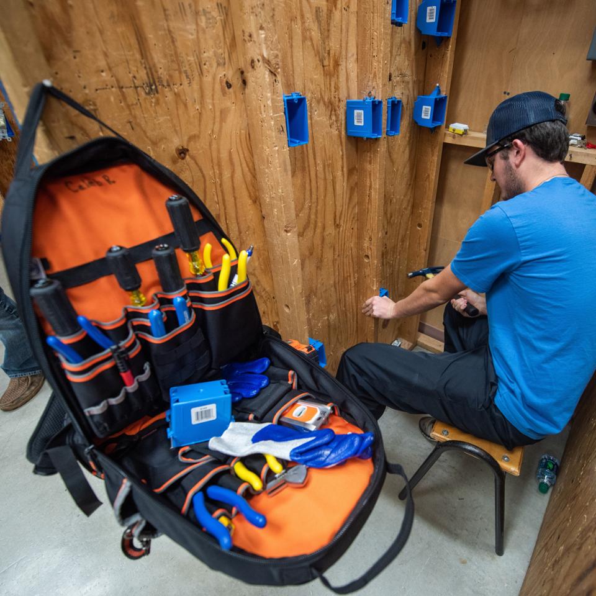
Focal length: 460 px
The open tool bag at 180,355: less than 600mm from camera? no
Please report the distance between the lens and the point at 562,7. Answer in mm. 1078mm
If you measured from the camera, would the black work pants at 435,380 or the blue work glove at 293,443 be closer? the blue work glove
